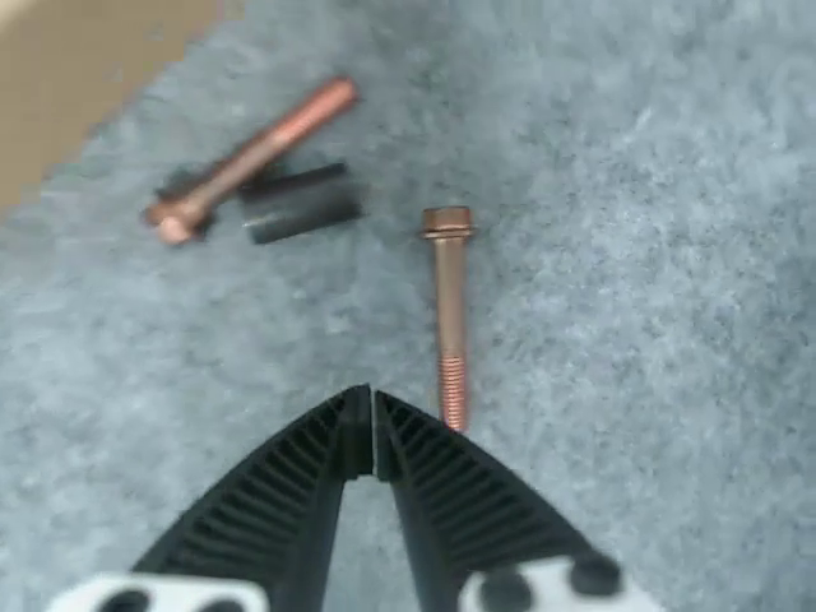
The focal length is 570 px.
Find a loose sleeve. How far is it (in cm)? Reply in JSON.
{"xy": [298, 204], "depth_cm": 17.3}
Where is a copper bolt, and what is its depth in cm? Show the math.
Location: (448, 318)
Endpoints: (446, 208), (466, 429)
Apparent span = √((466 - 446)² + (429 - 208)²) = 222 px
Real span ≈ 7.5 cm
Distance from the camera = focal length · real span / apparent span = 570 · 7.5 / 222 = 19.3 cm
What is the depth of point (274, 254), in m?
0.189
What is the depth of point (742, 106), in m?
0.198
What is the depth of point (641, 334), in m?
0.202
